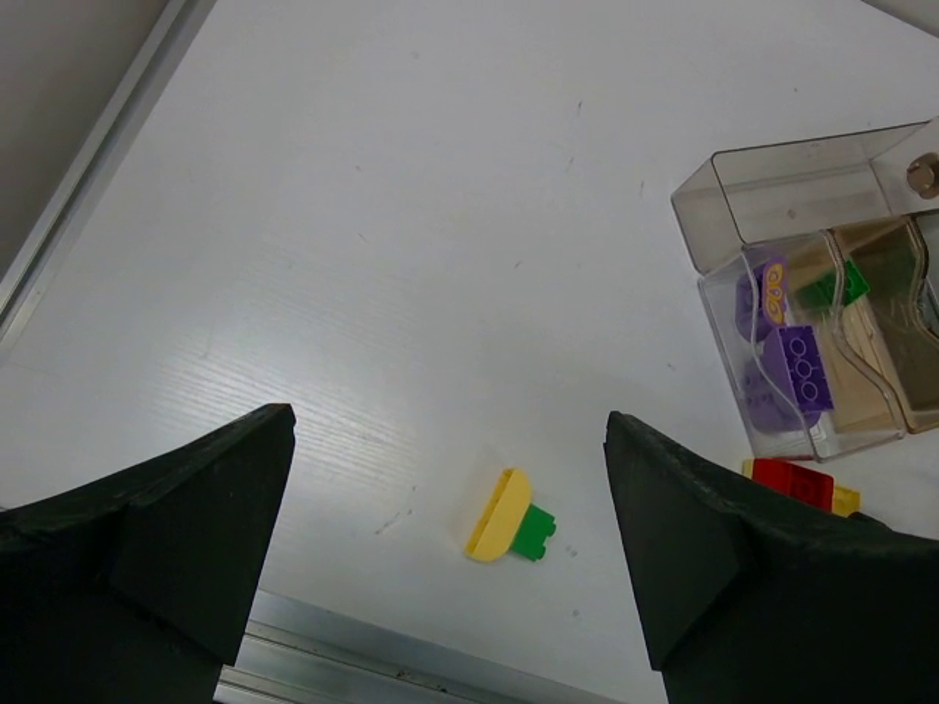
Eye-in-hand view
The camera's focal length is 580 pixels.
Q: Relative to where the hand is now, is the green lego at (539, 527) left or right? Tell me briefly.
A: The green lego at (539, 527) lies to the gripper's right.
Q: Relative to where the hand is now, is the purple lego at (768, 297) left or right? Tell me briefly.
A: The purple lego at (768, 297) lies to the gripper's right.
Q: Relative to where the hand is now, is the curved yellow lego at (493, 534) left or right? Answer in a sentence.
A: The curved yellow lego at (493, 534) lies to the gripper's right.
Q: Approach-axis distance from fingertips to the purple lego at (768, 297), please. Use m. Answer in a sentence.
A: Along where the gripper points, the separation between its tips and the purple lego at (768, 297) is 0.235 m.
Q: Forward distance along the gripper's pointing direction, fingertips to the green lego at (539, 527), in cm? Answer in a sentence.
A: The approach depth from the fingertips to the green lego at (539, 527) is about 6.9 cm.
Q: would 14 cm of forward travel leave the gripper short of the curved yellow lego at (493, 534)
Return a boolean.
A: False
